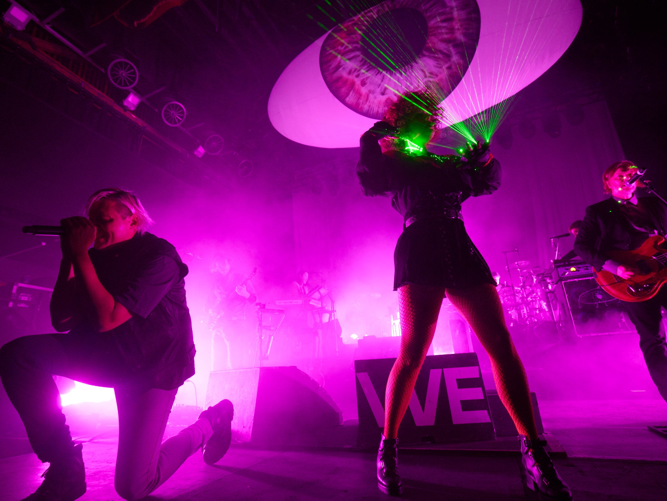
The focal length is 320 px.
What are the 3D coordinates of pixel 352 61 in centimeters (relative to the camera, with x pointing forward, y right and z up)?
(492, 28, 286)

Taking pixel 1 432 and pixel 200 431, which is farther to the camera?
pixel 1 432

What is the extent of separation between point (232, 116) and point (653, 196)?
7875mm

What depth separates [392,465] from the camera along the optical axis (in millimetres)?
1549

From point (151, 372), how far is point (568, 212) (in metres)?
9.96

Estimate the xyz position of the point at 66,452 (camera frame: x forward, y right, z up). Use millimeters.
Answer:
(1515, -1268, -954)

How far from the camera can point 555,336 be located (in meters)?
5.06

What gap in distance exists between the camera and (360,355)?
6.49m

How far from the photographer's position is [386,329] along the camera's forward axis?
30.5ft

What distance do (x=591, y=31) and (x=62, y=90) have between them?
10376 mm

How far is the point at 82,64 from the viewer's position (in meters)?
5.92

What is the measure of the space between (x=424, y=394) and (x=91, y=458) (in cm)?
280

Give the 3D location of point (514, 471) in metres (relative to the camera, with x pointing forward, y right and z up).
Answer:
(1.69, 0.93, -1.14)

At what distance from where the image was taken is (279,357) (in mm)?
7643

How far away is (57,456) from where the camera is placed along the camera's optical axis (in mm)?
1493

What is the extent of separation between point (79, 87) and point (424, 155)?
270 inches

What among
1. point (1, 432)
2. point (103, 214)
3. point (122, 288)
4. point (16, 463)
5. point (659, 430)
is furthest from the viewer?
point (1, 432)

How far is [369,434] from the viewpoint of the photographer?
2349 mm

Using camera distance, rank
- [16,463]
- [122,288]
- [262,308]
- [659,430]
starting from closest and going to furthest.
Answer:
[122,288] < [659,430] < [16,463] < [262,308]

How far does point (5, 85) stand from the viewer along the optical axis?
4901 mm

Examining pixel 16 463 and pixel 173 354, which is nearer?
pixel 173 354

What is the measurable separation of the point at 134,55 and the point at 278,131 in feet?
9.92

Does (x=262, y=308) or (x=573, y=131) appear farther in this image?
(x=573, y=131)
